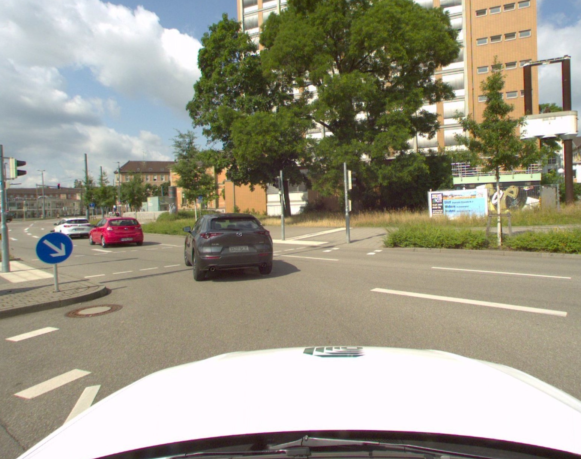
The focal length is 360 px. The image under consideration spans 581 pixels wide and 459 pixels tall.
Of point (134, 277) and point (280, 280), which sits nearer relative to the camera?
point (280, 280)

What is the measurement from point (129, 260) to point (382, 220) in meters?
14.5

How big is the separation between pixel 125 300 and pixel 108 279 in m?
2.86

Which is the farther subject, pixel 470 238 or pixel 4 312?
pixel 470 238

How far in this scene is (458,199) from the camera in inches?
806

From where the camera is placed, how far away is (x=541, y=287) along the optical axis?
20.8ft

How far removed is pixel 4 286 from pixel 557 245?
45.1 ft

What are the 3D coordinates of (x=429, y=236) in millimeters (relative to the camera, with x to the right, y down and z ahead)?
(4957, 258, 12446)

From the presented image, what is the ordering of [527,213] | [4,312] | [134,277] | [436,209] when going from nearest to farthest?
[4,312] → [134,277] → [527,213] → [436,209]

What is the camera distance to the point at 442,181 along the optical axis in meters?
28.3

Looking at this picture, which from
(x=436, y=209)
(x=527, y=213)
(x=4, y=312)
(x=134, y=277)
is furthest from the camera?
(x=436, y=209)

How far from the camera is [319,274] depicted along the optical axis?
8660 mm

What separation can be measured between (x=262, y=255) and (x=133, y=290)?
102 inches

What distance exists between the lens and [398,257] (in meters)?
11.2

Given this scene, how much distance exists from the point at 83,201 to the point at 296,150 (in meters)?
47.4

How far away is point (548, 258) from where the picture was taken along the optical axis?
30.8ft

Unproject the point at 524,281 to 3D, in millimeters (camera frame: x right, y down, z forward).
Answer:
(4726, 1029, 6936)

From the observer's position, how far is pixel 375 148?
941 inches

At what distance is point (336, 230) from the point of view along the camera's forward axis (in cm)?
2095

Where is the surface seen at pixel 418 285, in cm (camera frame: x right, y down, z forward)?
(251, 108, 692)

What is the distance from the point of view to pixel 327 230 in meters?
21.7

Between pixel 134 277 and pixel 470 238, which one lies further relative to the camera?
pixel 470 238

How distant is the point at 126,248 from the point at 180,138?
9109 mm
